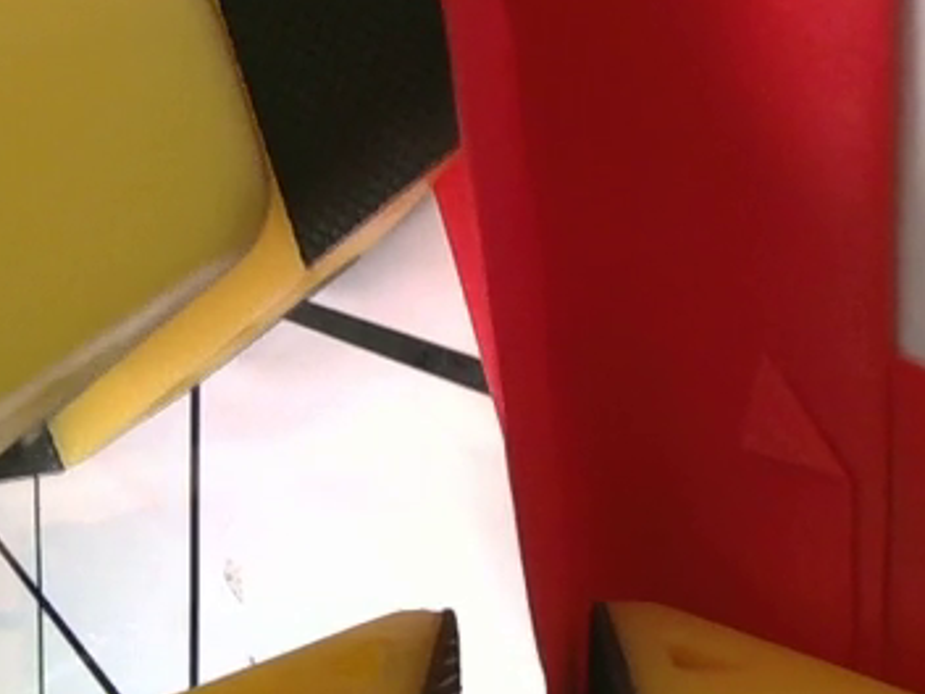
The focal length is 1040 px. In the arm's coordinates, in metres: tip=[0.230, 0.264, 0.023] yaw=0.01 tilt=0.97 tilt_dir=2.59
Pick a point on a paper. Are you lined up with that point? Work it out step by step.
Paper: pixel (716, 30)
Going straight down, the gripper lands at: (547, 653)
Error right in the image: about 0.015 m
Error up in the image: about 0.055 m
Image right, in the arm's axes = (cos(yaw), sin(yaw)) = (cos(0.01), sin(0.01)) = (1.000, 0.010)
Image up, in the arm's axes = (-sin(yaw), cos(yaw)) = (-0.010, 1.000)
Move = error right * image right + error up * image up = 0.015 * (1.000, 0.010) + 0.055 * (-0.010, 1.000) = (0.014, 0.055) m
New position = tip + move = (0.230, 0.264) + (0.014, 0.055) = (0.244, 0.319) m
Length of the move = sqrt(0.014^2 + 0.055^2) = 0.057 m
Lined up (within 0.02 m)? 0.057 >= 0.02, so no
